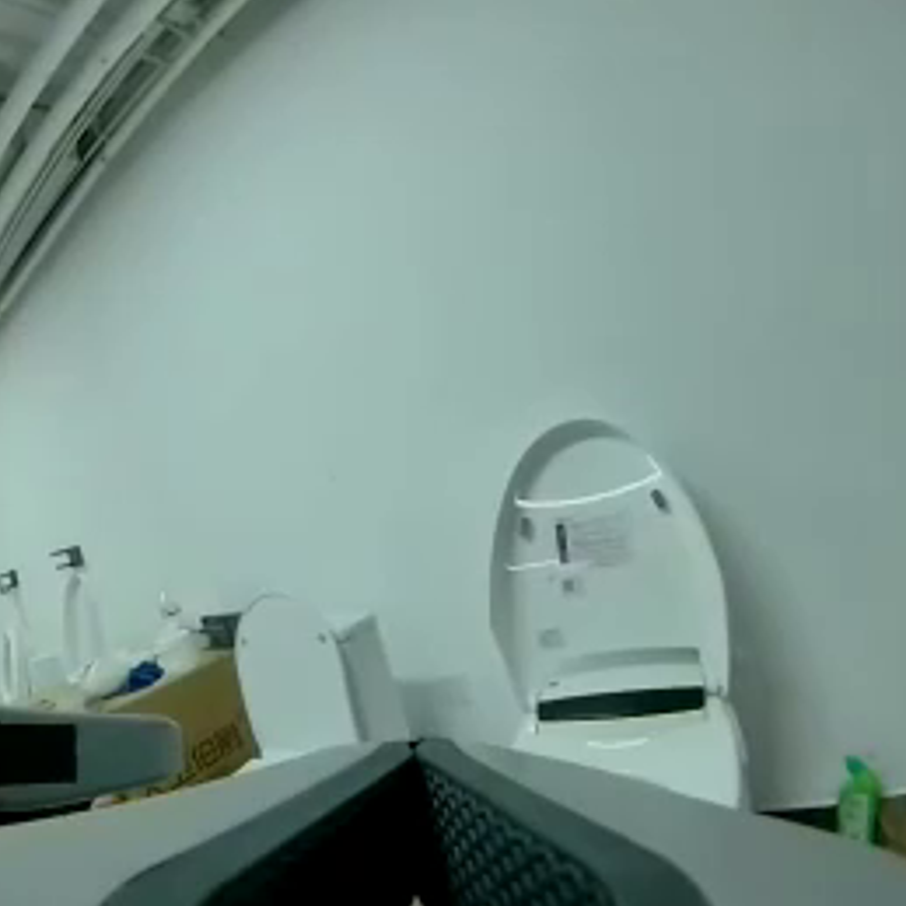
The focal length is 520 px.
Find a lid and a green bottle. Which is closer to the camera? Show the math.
Lid: at (603, 561), depth ≈ 95.1 cm
Green bottle: at (858, 799), depth ≈ 75.1 cm
Depths: 75.1 < 95.1
Closer: green bottle
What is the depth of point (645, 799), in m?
0.077
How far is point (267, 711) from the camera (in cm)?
118.3
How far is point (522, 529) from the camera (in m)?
1.031
